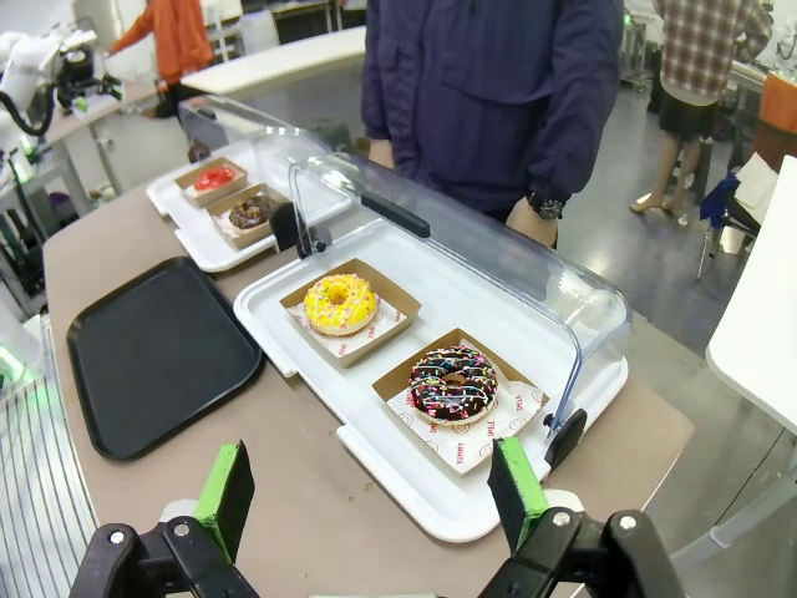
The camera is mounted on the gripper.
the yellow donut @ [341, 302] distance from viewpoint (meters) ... 0.576
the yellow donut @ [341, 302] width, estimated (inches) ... 3.6
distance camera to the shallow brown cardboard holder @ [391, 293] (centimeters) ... 59.1
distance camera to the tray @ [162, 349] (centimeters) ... 57.5
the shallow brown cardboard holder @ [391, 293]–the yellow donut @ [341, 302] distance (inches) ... 2.6
